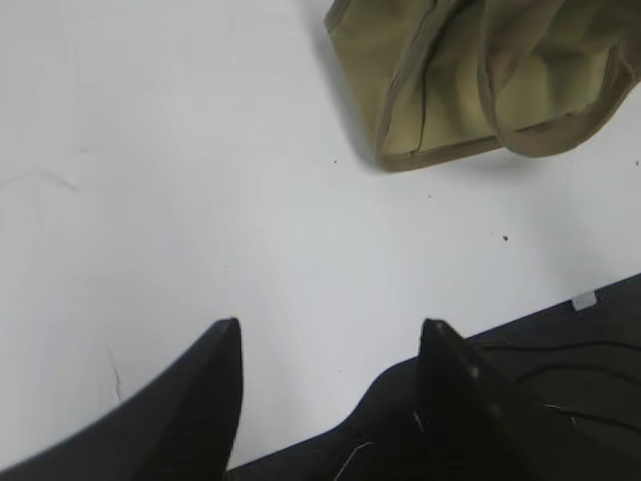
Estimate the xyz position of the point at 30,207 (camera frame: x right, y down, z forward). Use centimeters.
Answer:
(-22.0, -1.2, 37.7)

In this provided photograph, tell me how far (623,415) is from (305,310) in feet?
0.79

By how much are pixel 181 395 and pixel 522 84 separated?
377 mm

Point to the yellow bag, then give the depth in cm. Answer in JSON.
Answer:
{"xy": [451, 81], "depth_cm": 35.5}

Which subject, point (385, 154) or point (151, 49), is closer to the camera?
point (385, 154)

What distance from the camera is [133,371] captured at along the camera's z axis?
34.0cm

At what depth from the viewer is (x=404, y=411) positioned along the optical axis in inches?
13.56

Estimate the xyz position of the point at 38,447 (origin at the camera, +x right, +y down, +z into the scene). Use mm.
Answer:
(-181, 143, 319)

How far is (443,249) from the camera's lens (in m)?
0.39

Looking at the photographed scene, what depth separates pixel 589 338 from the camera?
1.246ft

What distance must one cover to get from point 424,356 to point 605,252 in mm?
356

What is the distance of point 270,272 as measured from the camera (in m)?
0.37

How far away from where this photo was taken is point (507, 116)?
0.39m

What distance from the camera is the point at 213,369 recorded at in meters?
0.09

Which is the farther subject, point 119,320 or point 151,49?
point 151,49

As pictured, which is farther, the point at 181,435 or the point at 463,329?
the point at 463,329

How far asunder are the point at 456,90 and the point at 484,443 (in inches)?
12.62

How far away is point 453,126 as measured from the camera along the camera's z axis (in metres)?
0.38
